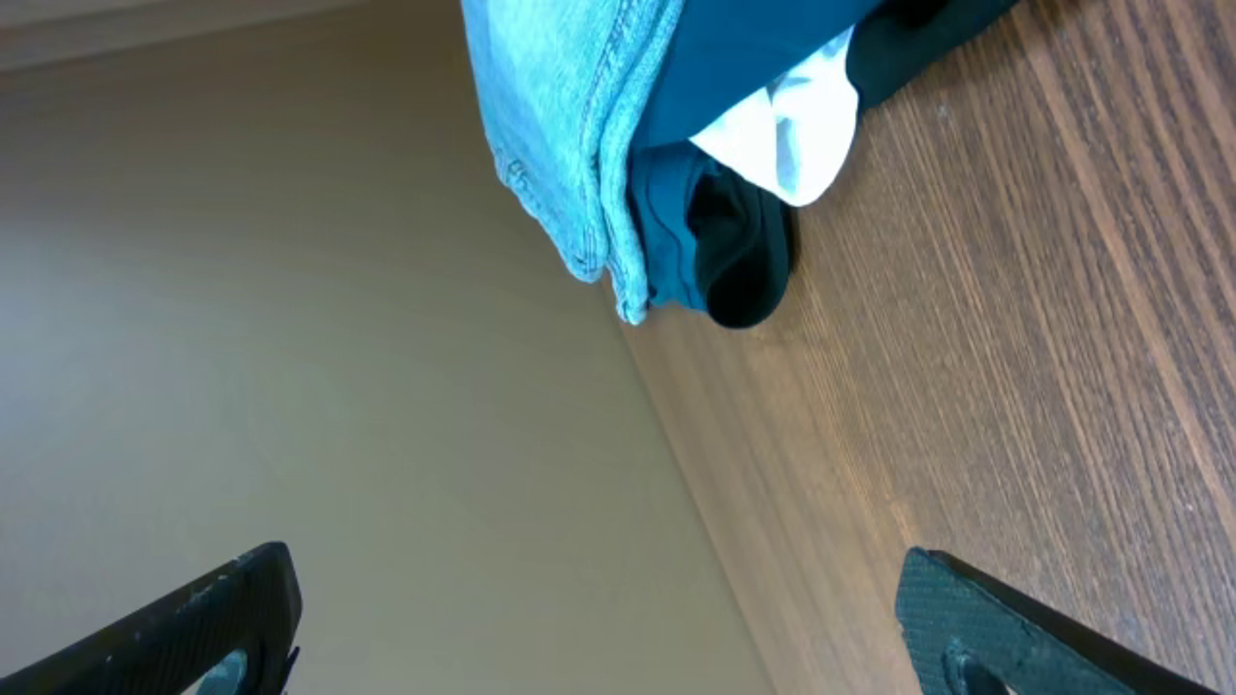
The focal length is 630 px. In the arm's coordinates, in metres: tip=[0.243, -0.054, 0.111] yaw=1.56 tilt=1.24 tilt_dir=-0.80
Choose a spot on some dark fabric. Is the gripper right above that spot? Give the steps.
Dark fabric: pixel (912, 29)
Spot straight below the gripper: (1203, 279)
Offset right in the picture ≈ -0.075 m
Offset up in the picture ≈ 0.001 m
Picture right, in the arm's axes = (cos(yaw), sin(yaw)) = (cos(1.56), sin(1.56)) = (0.011, 1.000)
Picture up, in the arm's axes = (-sin(yaw), cos(yaw)) = (-1.000, 0.011)
Move = offset right × picture right + offset up × picture up = -0.075 × (0.011, 1.000) + 0.001 × (-1.000, 0.011) = (-0.002, -0.075) m
Target = tip + move = (0.243, -0.054) + (-0.002, -0.075) = (0.241, -0.129) m
Distance to move = √((-0.002)² + (-0.075)²) = 0.075 m
Lined up (within 0.02 m)? 0.075 ≥ 0.02, so no
